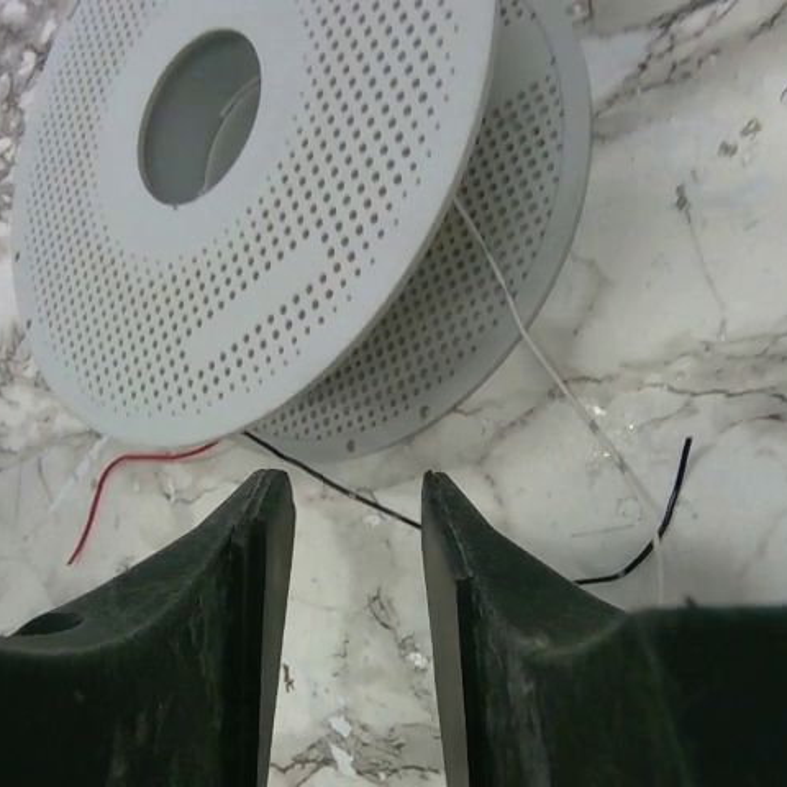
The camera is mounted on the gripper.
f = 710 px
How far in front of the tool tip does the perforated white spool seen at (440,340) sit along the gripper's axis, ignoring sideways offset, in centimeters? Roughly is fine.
8 centimeters

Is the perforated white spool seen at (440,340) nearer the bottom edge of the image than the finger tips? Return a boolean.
False

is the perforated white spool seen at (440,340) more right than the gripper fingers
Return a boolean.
True

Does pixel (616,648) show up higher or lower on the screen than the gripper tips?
Lower

